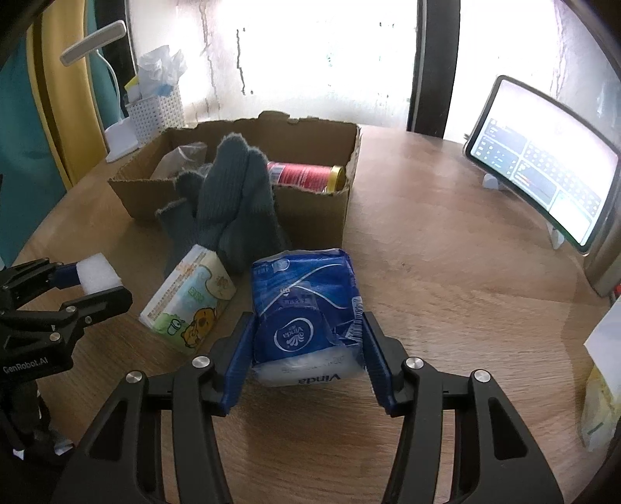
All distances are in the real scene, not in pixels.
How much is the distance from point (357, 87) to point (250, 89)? Approximately 23.9 centimeters.
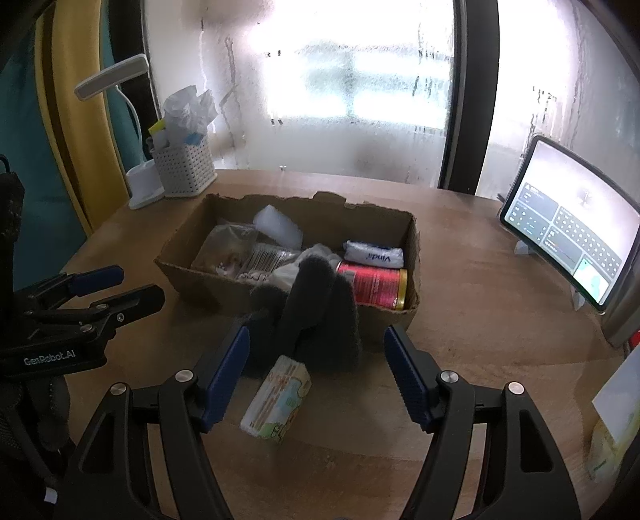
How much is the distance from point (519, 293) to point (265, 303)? Approximately 30.0 centimeters.
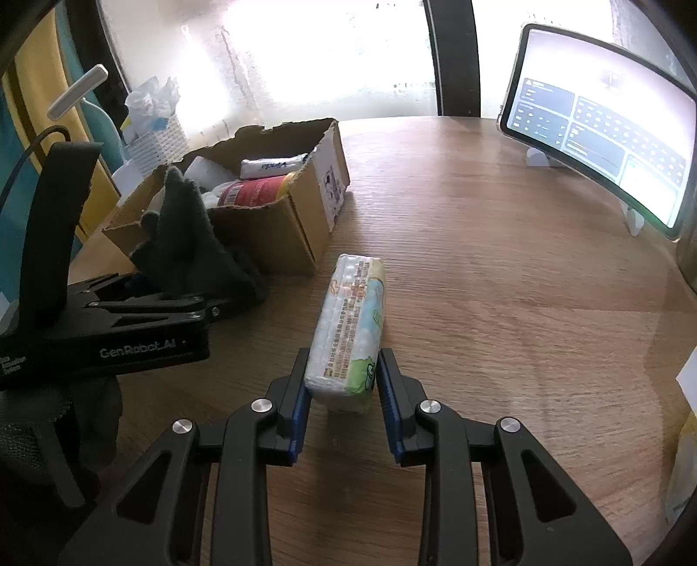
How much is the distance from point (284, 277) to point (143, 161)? Approximately 45.5 centimeters.
